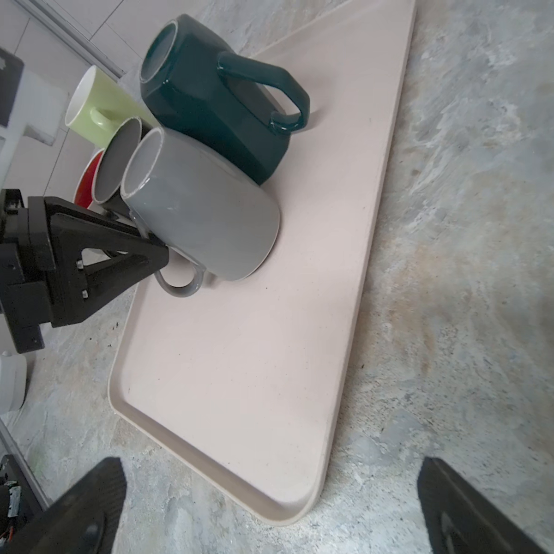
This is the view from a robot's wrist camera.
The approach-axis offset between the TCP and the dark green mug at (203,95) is 20.6 cm.
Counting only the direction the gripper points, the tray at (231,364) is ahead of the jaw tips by 14.5 cm.
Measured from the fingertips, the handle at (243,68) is 24.2 cm away.
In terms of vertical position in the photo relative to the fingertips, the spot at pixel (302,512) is further down.
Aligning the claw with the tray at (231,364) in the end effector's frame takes 3.5 cm left and 7.8 cm down.
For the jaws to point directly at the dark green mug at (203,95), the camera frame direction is up.
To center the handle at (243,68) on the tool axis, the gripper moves 2.2 cm left and 12.4 cm up.
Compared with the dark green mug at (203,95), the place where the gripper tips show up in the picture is lower.
